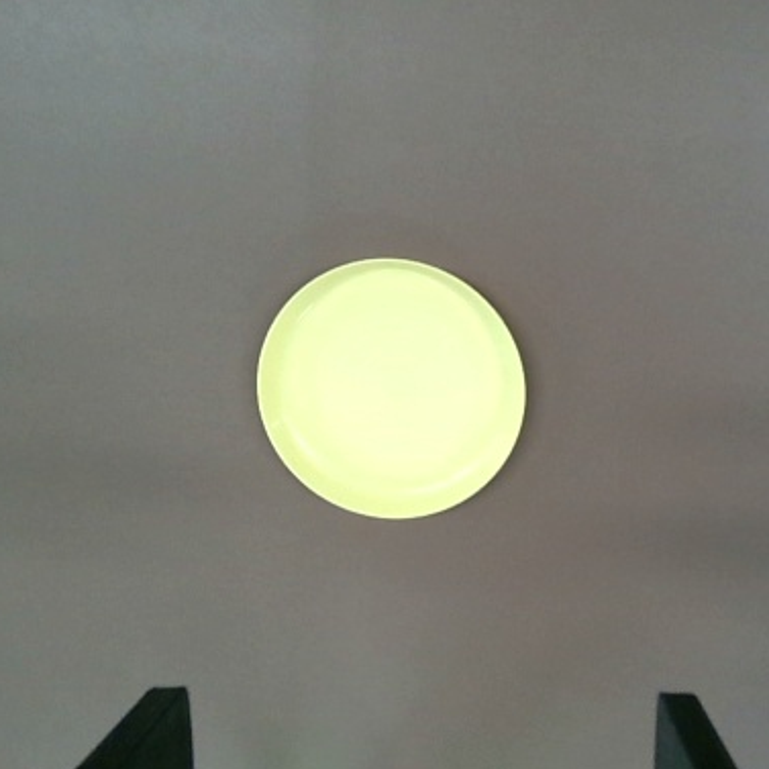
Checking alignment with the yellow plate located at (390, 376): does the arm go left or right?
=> left
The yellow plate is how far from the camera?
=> 55.6 cm
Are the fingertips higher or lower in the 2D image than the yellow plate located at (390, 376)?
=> lower
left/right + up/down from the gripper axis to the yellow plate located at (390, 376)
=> left: 5.1 cm, up: 4.8 cm
